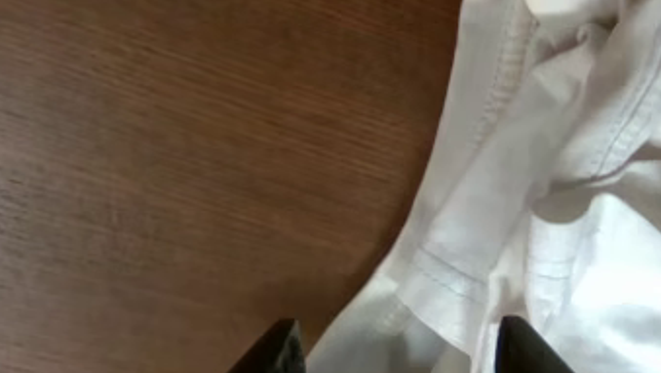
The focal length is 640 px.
Which of the two, point (194, 295) or point (562, 198), is further from the camera? Return JSON. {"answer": "point (194, 295)"}
From the camera's point of view, is point (611, 182) more than 40 cm away? Return JSON. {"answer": false}
Find the distance between point (324, 125) and the camera. Report lengths in centimetres. Return JSON. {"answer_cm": 19.7}
More than 11 cm between the camera and point (478, 256)? Return JSON. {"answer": true}
Identify the one closer to the camera: point (61, 217) or point (504, 81). Return JSON. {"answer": "point (504, 81)"}
